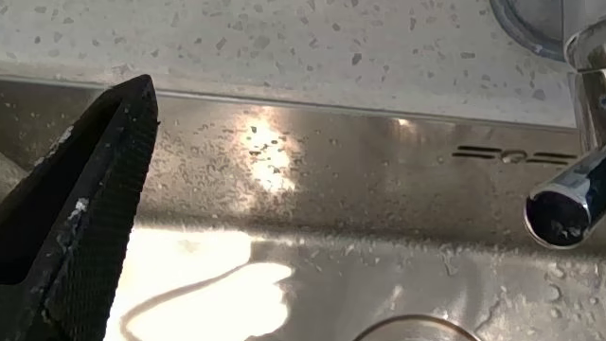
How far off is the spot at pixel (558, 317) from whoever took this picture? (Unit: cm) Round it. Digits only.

40

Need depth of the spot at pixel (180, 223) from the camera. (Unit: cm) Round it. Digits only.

40

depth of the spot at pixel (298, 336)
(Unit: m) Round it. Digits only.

0.39

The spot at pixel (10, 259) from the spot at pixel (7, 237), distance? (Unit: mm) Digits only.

3

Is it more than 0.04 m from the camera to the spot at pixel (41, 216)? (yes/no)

Yes

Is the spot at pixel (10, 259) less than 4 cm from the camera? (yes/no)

No

